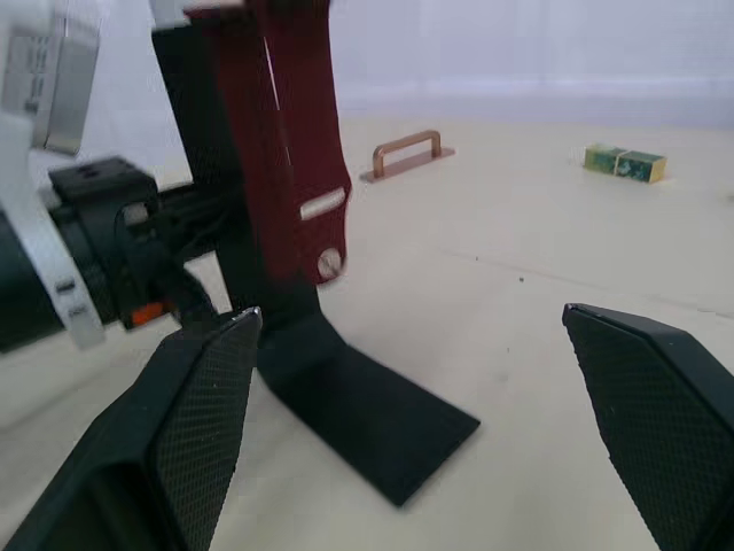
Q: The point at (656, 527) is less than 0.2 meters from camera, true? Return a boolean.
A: true
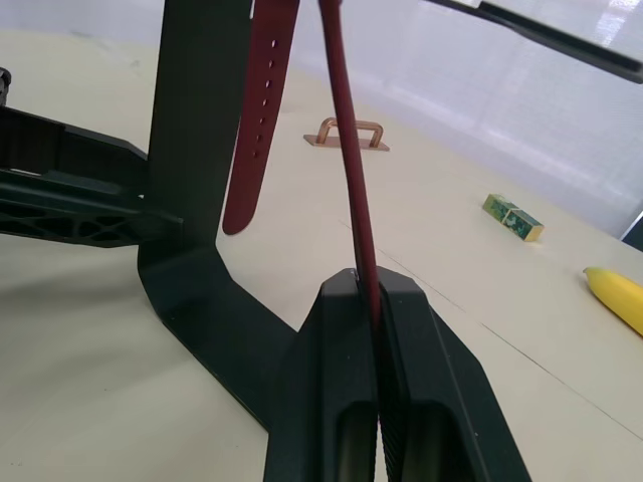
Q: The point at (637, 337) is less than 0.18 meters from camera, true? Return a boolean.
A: false
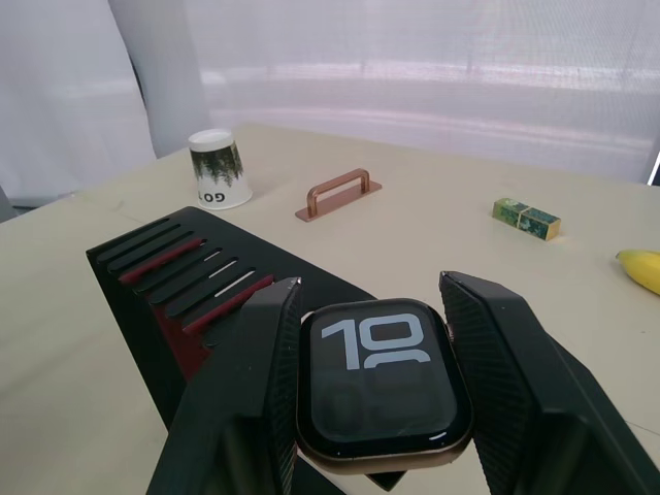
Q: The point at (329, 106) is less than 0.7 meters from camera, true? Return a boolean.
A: false
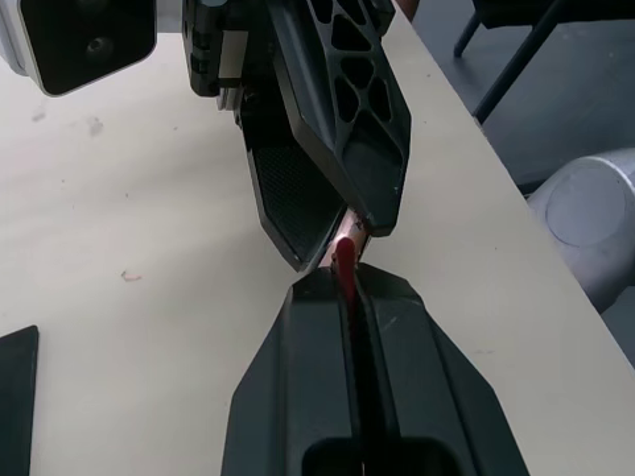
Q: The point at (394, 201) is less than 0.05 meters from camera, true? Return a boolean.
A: false
